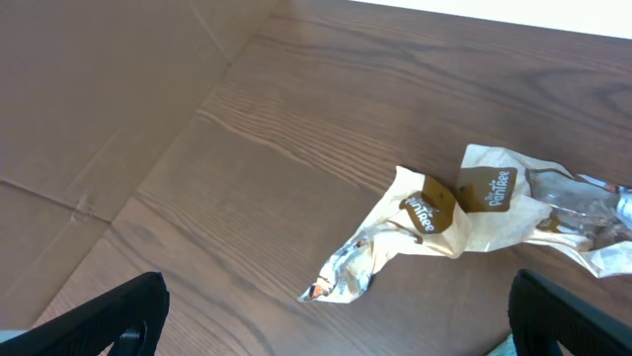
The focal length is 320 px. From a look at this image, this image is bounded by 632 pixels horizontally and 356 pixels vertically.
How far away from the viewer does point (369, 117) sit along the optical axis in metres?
0.506

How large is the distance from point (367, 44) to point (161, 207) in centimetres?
46.2

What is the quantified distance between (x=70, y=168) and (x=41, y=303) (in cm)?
23.7

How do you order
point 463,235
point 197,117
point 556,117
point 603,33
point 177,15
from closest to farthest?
point 463,235 < point 556,117 < point 603,33 < point 177,15 < point 197,117

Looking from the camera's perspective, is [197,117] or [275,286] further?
[197,117]

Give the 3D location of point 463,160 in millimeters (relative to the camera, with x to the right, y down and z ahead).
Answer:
(194, -24, 427)

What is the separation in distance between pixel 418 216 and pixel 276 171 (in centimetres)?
23.7

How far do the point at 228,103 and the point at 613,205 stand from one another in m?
0.582

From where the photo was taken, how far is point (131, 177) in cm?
57.1

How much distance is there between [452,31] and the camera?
0.530 m

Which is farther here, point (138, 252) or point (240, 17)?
point (240, 17)

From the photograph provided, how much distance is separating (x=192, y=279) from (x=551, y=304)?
1.581 feet

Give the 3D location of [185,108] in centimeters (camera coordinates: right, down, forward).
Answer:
(-25.4, -13.3, 60.9)

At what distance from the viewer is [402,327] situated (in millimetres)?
368

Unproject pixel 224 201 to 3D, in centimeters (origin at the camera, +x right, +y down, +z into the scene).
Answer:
(-15.1, 3.7, 51.8)

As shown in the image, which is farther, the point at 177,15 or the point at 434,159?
the point at 177,15

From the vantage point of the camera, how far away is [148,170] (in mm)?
592

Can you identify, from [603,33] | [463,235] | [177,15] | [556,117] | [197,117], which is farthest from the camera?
[197,117]

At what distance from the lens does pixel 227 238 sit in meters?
0.486

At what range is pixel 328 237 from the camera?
1.446 feet

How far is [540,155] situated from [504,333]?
8.73 inches

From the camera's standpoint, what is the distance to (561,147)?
15.78 inches

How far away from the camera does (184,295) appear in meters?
0.466
